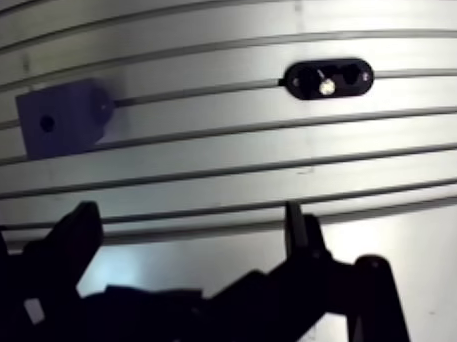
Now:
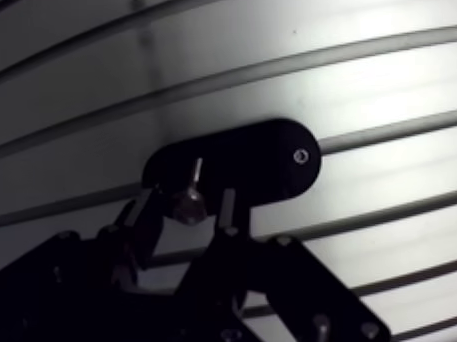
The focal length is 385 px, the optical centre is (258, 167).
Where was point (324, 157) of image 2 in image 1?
[374, 79]
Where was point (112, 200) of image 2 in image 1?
[257, 88]
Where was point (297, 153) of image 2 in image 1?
[365, 75]
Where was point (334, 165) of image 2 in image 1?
[377, 85]
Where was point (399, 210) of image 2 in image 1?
[403, 113]
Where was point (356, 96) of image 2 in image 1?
[391, 54]
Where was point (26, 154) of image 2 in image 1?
[206, 55]
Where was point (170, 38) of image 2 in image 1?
[310, 10]
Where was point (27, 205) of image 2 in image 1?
[197, 86]
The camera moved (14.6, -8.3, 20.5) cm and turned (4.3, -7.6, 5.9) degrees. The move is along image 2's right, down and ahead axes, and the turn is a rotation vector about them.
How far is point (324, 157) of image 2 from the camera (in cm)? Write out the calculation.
In image 1: (374, 79)
Lens distortion: too large to triangulate
Depth by eye ~ 21.8 cm
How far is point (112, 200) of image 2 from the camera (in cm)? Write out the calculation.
In image 1: (257, 88)
Lens distortion: too large to triangulate
Depth by eye ~ 24.0 cm
